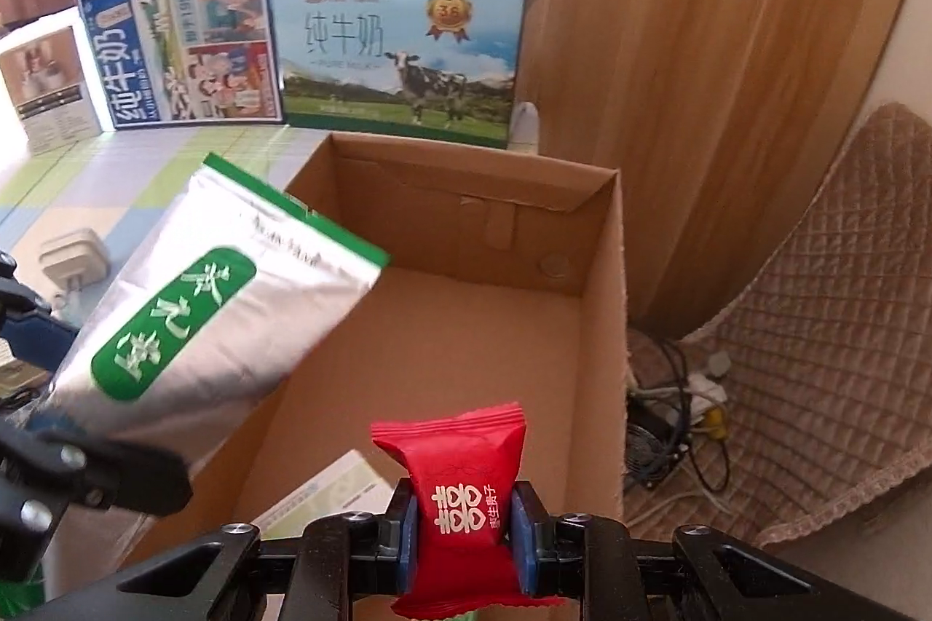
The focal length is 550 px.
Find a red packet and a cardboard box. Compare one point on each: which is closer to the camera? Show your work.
Red packet: pixel (463, 462), depth ≈ 14.5 cm
Cardboard box: pixel (402, 48), depth ≈ 50.1 cm
Depths: 14.5 < 50.1
Closer: red packet
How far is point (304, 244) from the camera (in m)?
0.18
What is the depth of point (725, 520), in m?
0.71
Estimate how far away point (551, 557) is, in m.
0.10
